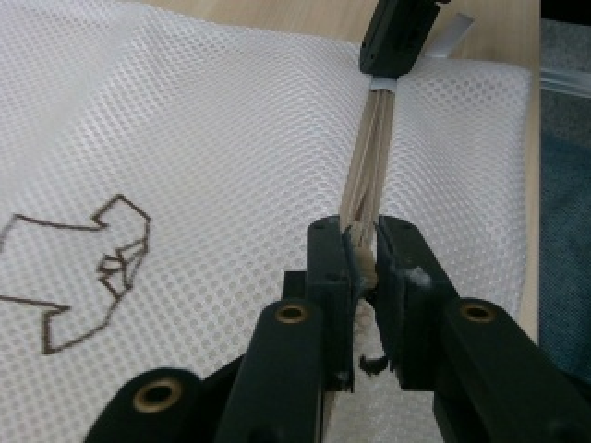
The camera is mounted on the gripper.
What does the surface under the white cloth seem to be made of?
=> It looks like light-coloured wood or a wood-effect material.
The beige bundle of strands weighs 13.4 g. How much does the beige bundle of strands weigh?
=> 13.4 g
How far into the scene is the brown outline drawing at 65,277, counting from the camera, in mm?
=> 161mm
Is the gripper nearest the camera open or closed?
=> Closed around the beige strands
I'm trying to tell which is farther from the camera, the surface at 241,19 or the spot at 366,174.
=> the surface at 241,19
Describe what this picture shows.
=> Black gripper jaws hold a bundle of beige strands over a white mesh cloth with a brown outline on it, and another black tool holds the bundle's far end.
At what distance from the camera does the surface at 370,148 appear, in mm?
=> 179mm
